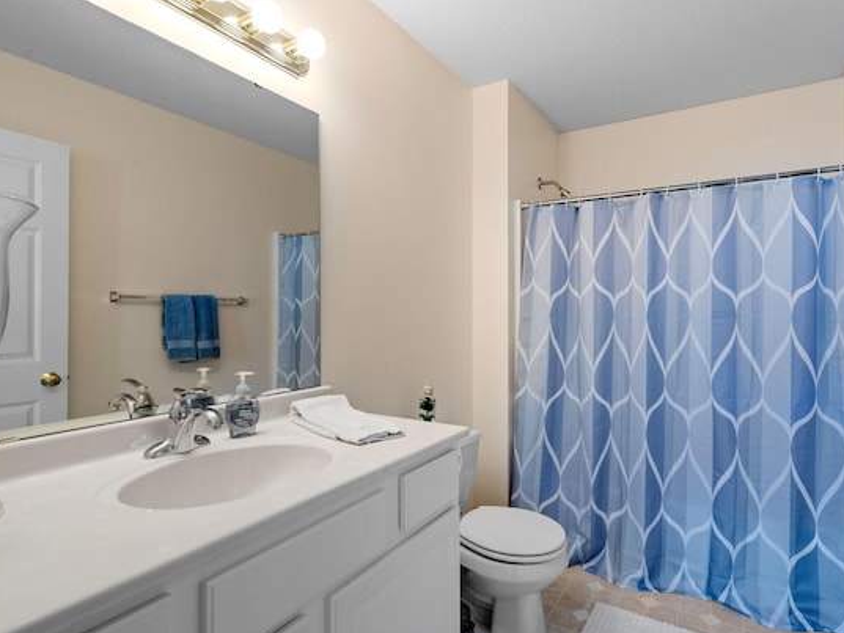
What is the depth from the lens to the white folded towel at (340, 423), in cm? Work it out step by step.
Edges: (294, 401), (399, 436)
Real size across the line of sight ≈ 30.9 cm
Size in pixels = √((399 − 294)² + (436 − 401)²) = 111 px
Focal length ≈ 460 px
Depth = focal length × real size ÷ size in pixels = 460 × 30.9 ÷ 111 = 128.1 cm
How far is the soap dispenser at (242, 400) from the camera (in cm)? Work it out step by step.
Edges: (242, 371), (242, 437)
Real size across the line of sight ≈ 17.4 cm
Size in pixels = 437 − 371 = 66 px
Depth = focal length × real size ÷ size in pixels = 460 × 17.4 ÷ 66 = 121.3 cm
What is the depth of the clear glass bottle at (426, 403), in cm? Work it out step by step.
Edges: (427, 385), (426, 421)
Real size across the line of sight ≈ 14.4 cm
Size in pixels = √((427 − 426)² + (421 − 385)²) = 36 px
Depth = focal length × real size ÷ size in pixels = 460 × 14.4 ÷ 36 = 184.0 cm
